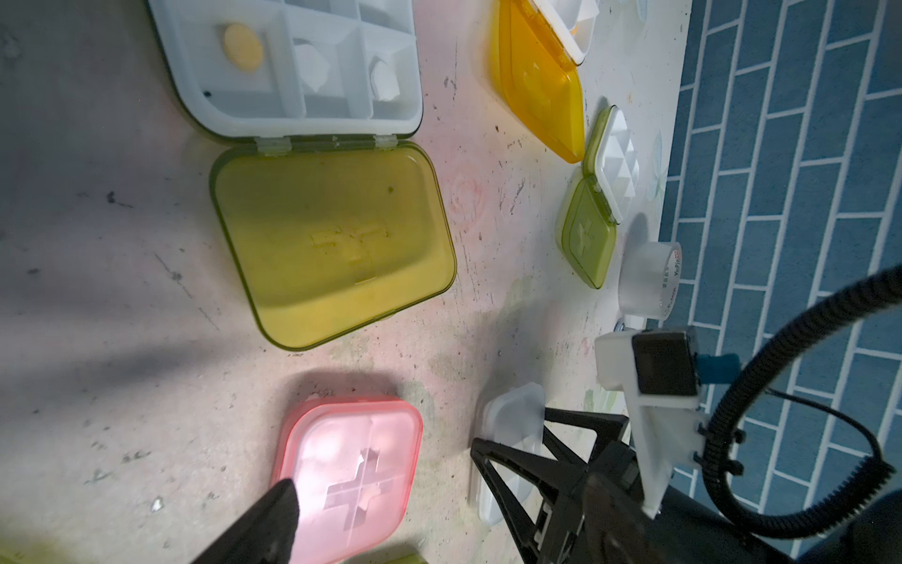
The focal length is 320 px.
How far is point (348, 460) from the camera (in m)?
0.146
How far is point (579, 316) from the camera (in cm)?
33.4
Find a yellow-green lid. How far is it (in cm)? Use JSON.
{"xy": [331, 244], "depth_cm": 14.0}
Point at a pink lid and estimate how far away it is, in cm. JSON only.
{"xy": [348, 474], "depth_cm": 14.7}
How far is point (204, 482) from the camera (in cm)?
12.5
